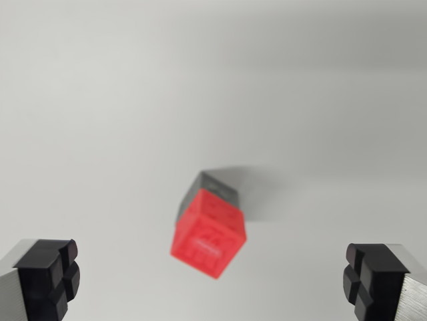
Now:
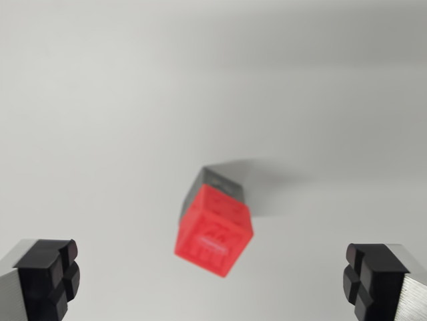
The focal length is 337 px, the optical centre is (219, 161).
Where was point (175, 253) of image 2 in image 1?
[171, 253]
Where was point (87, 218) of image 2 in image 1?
[86, 216]
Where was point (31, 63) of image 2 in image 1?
[39, 65]
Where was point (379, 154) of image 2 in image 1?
[370, 165]
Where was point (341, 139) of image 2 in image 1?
[334, 150]
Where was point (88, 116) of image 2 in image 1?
[91, 118]
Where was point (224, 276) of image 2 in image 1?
[217, 278]
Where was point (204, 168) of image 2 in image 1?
[202, 173]
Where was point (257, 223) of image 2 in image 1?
[250, 228]
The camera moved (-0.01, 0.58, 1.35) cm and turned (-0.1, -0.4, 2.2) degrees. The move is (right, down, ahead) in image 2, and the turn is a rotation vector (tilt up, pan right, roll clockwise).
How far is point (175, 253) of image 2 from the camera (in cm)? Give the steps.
Match in image 1: (171, 253)
Lens distortion: small
Without the rotation = (171, 253) rotated by (0.1, 0.4, -2.2) degrees = (177, 254)
Parallax in x = 177 - 175 = 2 px, too small to triangulate
Estimated depth ≈ 30.9 cm
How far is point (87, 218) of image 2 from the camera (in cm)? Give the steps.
Match in image 1: (86, 216)
Lens distortion: small
Without the rotation = (86, 216) rotated by (0.1, 0.4, -2.2) degrees = (91, 220)
Parallax in x = 91 - 87 = 4 px, too small to triangulate
Estimated depth ≈ 42.2 cm
